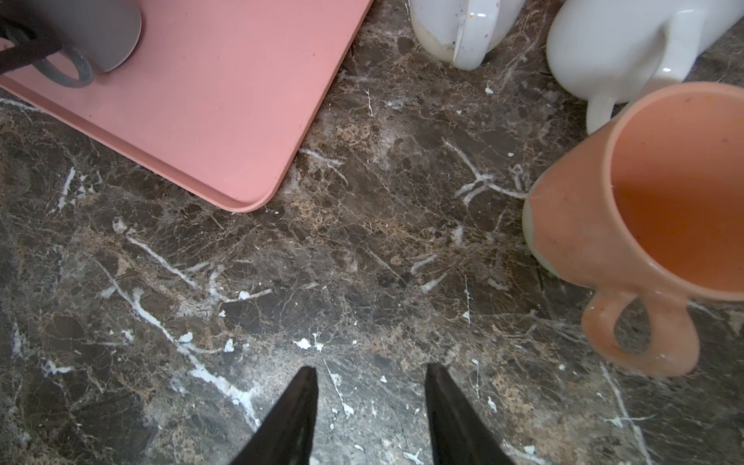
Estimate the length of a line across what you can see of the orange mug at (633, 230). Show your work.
Physical size: about 11.5 cm
Edge pixels: (633, 103), (633, 368)
Size in the image = 368 - 103 = 265 px
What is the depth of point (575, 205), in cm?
13.4
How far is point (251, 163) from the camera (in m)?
0.233
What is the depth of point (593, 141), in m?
0.131
